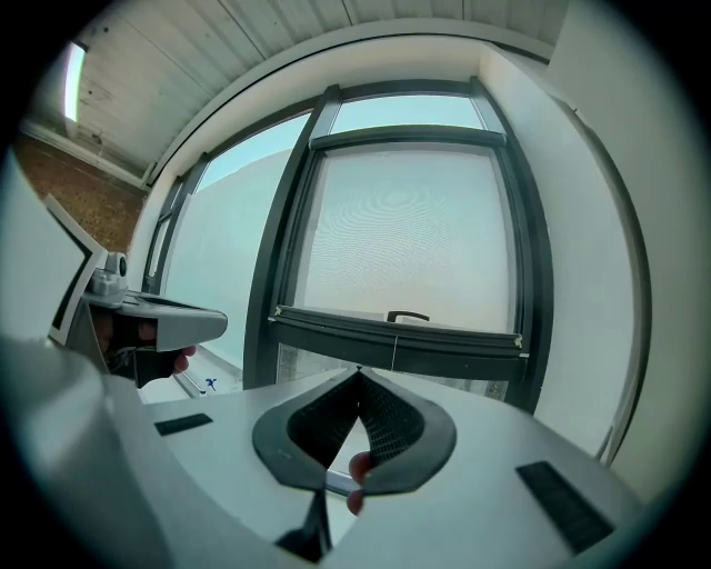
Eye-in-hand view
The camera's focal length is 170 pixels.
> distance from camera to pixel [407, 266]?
It's 53.5 cm away.
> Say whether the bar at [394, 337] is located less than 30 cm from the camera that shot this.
No.
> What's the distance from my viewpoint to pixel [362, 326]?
I'd say 48.1 cm.
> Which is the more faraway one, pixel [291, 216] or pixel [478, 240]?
Pixel [291, 216] is the more distant one.
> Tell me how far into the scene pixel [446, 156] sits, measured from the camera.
It's 55.6 cm away.
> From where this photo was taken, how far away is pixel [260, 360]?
Looks like 53.0 cm.
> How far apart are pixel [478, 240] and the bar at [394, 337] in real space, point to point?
That's roughly 42.4 cm.
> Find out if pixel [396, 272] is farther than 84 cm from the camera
No.
